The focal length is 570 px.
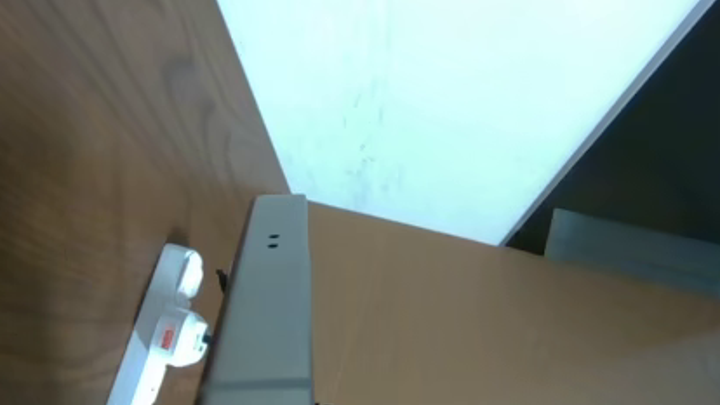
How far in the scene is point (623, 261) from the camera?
3.034 feet

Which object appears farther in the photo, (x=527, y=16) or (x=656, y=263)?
(x=656, y=263)

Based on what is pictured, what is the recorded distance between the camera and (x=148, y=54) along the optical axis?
412mm

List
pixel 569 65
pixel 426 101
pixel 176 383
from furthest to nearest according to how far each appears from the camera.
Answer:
pixel 176 383 → pixel 426 101 → pixel 569 65

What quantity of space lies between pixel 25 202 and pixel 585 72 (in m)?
0.421

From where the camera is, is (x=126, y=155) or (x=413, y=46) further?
(x=413, y=46)

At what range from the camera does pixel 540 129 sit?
0.577 m

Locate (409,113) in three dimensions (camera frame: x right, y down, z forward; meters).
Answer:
(0.050, -0.093, 0.618)

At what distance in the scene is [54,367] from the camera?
0.378m

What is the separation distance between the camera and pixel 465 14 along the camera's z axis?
1.479 ft

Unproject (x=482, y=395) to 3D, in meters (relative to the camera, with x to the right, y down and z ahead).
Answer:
(0.183, 0.291, 0.860)

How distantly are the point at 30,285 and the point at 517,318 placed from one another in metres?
0.734

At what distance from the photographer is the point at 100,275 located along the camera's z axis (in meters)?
0.411

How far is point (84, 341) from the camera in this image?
0.409 metres

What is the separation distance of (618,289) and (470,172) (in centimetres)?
36.4

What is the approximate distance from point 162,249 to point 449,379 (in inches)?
20.88

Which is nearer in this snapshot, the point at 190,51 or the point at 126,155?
the point at 126,155

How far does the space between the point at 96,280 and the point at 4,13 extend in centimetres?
21.2

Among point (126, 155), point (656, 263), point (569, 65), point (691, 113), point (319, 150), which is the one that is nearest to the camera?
point (126, 155)

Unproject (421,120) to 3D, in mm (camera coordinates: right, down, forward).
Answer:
(64, -86, 623)

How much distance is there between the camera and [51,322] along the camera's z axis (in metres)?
0.361

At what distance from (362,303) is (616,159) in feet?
1.369

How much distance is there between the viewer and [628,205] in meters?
0.906
